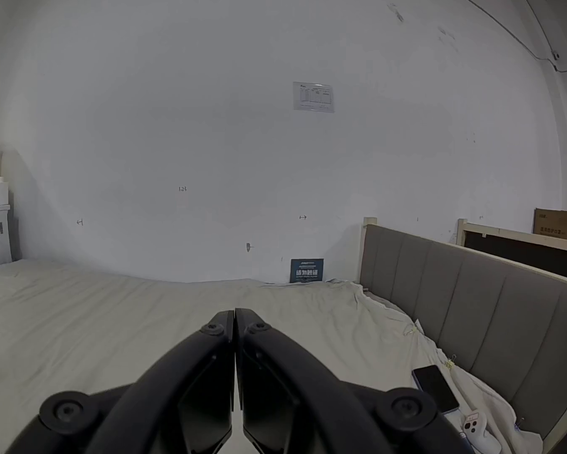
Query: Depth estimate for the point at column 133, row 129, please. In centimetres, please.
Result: 99.7cm
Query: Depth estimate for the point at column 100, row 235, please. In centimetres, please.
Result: 103.9cm
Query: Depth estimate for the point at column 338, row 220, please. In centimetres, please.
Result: 125.0cm
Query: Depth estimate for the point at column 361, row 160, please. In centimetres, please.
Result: 122.9cm
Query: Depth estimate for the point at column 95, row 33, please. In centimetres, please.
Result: 82.7cm
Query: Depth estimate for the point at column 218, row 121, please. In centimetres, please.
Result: 107.5cm
